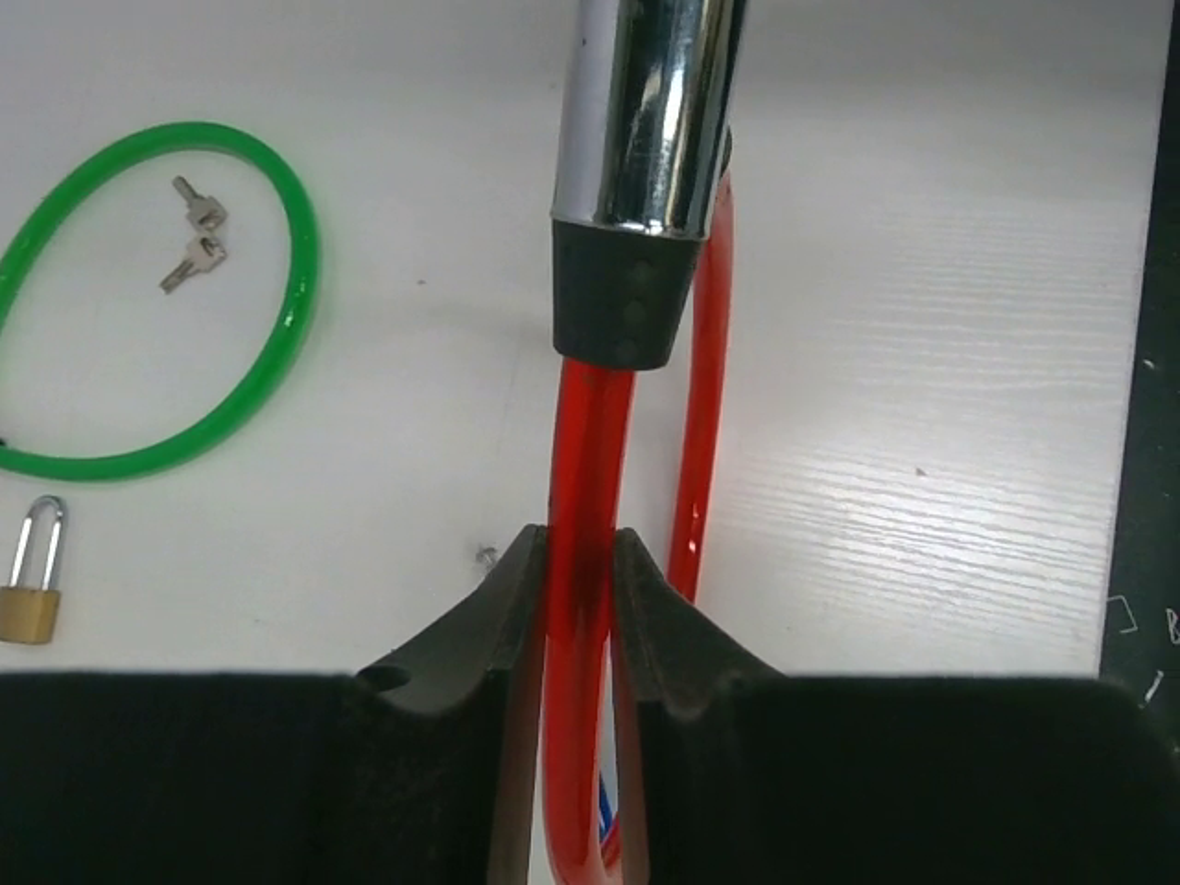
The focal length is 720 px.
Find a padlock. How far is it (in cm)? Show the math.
Pixel: (34, 609)
Edge pixels: (27, 642), (36, 500)
Span in pixels = √((36 − 27)² + (642 − 500)²) = 142 px
Physical span ≈ 7.1 cm
Depth = focal length × physical span ÷ span in pixels = 720 × 7.1 ÷ 142 = 36.0 cm
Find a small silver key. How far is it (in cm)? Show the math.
Pixel: (203, 253)
Edge pixels: (171, 271), (221, 243)
Span in pixels = √((221 − 171)² + (271 − 243)²) = 57 px
Physical span ≈ 3.1 cm
Depth = focal length × physical span ÷ span in pixels = 720 × 3.1 ÷ 57 = 39.2 cm
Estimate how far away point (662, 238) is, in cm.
10.6
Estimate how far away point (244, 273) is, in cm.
36.0
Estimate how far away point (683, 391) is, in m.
0.299
